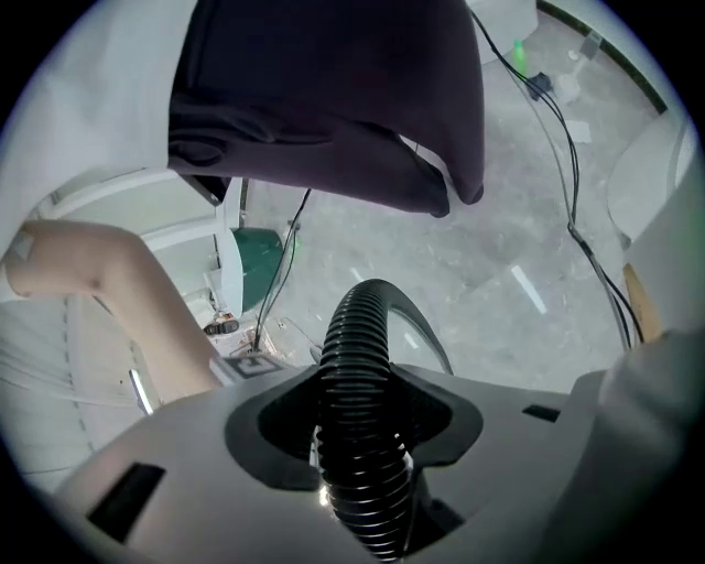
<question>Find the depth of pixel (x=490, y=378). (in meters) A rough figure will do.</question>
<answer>Roughly 0.70 meters.</answer>
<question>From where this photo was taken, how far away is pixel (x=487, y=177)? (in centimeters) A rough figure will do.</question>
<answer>48 centimeters.</answer>
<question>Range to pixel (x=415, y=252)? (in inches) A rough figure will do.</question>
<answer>Pixel (x=415, y=252) sits about 31 inches away.</answer>
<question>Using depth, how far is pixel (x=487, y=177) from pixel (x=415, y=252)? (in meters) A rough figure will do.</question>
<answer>roughly 0.46 meters</answer>
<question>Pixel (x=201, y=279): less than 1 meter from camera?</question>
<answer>Nope</answer>
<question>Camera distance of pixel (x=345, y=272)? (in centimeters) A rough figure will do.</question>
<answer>It's roughly 114 centimeters from the lens.</answer>
